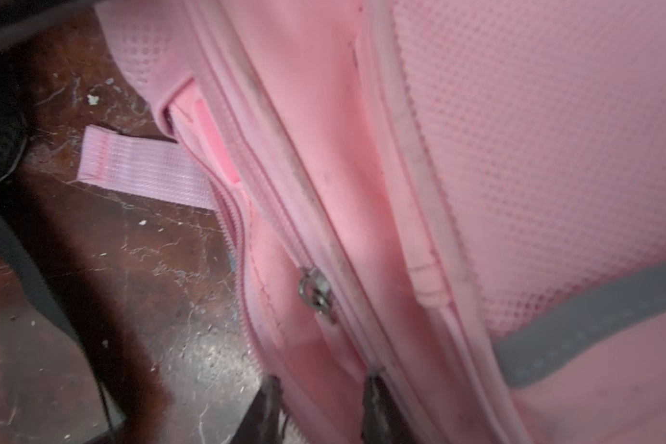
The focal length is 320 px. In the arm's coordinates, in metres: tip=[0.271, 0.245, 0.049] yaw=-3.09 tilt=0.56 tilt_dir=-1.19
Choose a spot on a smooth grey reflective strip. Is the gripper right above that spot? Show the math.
Smooth grey reflective strip: pixel (634, 303)
Where the gripper would land: (342, 339)
Error right in the image ≈ 0.077 m
Error up in the image ≈ 0.028 m
Image right, in the arm's axes = (cos(yaw), sin(yaw)) = (cos(-3.09), sin(-3.09)) = (-0.999, -0.052)
Image up, in the arm's axes = (-sin(yaw), cos(yaw)) = (0.052, -0.999)
Move = error right * image right + error up * image up = 0.077 * (-0.999, -0.052) + 0.028 * (0.052, -0.999) = (-0.075, -0.032) m
New position = tip + move = (0.271, 0.245) + (-0.075, -0.032) = (0.196, 0.213) m
Length of the move = sqrt((-0.075)^2 + (-0.032)^2) = 0.082 m
Lined up (within 0.02 m)? 0.082 >= 0.02, so no
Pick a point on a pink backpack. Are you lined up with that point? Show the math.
Pink backpack: pixel (476, 111)
Where the gripper would land: (342, 339)
Error right in the image ≈ 0.041 m
Error up in the image ≈ 0.071 m
Image right, in the arm's axes = (cos(yaw), sin(yaw)) = (cos(-3.09), sin(-3.09)) = (-0.999, -0.052)
Image up, in the arm's axes = (-sin(yaw), cos(yaw)) = (0.052, -0.999)
Move = error right * image right + error up * image up = 0.041 * (-0.999, -0.052) + 0.071 * (0.052, -0.999) = (-0.037, -0.073) m
New position = tip + move = (0.271, 0.245) + (-0.037, -0.073) = (0.234, 0.172) m
Length of the move = sqrt((-0.037)^2 + (-0.073)^2) = 0.082 m
Lined up (within 0.02 m)? 0.082 >= 0.02, so no
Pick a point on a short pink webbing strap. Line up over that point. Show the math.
Short pink webbing strap: pixel (146, 167)
Where the gripper would land: (342, 339)
Error right in the image ≈ -0.094 m
Error up in the image ≈ 0.071 m
Image right, in the arm's axes = (cos(yaw), sin(yaw)) = (cos(-3.09), sin(-3.09)) = (-0.999, -0.052)
Image up, in the arm's axes = (-sin(yaw), cos(yaw)) = (0.052, -0.999)
Move = error right * image right + error up * image up = -0.094 * (-0.999, -0.052) + 0.071 * (0.052, -0.999) = (0.098, -0.066) m
New position = tip + move = (0.271, 0.245) + (0.098, -0.066) = (0.369, 0.179) m
Length of the move = sqrt(0.098^2 + (-0.066)^2) = 0.118 m
Lined up before the move (within 0.02 m)? 0.118 >= 0.02, so no
